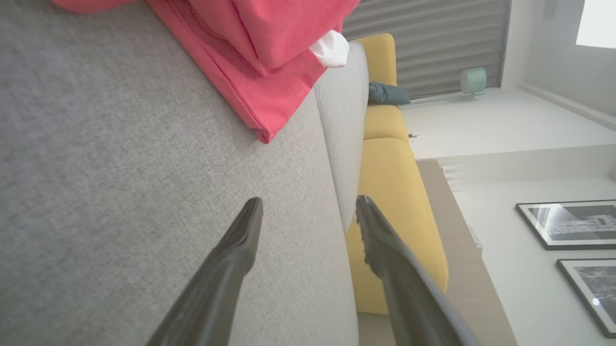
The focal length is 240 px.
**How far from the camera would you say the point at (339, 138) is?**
Approx. 27.1 inches.

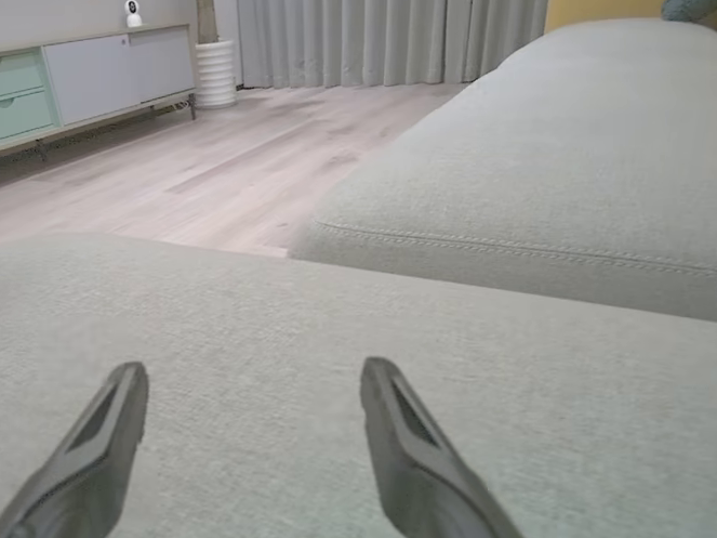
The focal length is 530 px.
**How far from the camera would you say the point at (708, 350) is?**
Approx. 10.3 inches.

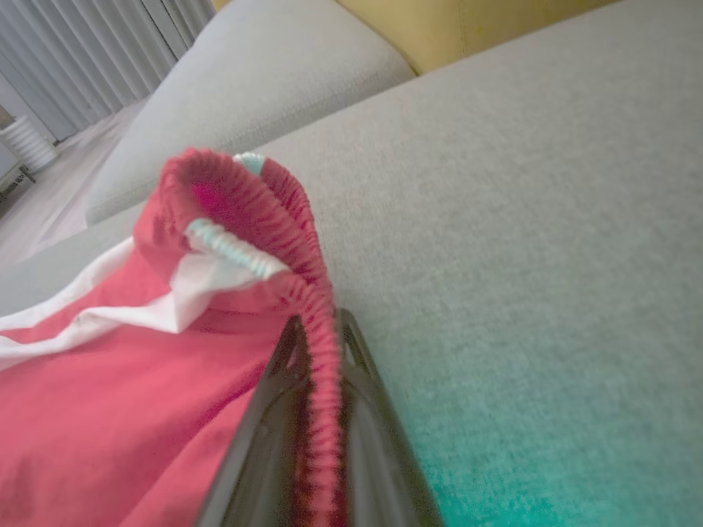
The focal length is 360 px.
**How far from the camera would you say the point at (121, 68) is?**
Approx. 122.1 inches.

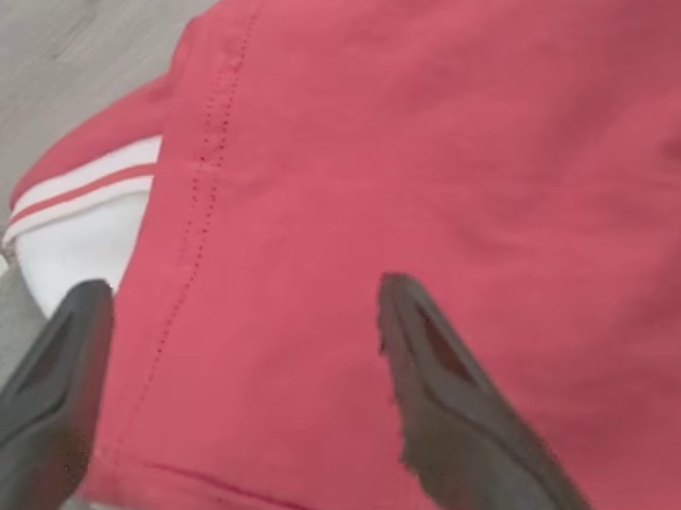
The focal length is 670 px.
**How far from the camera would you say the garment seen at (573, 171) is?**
Approx. 5.8 inches.

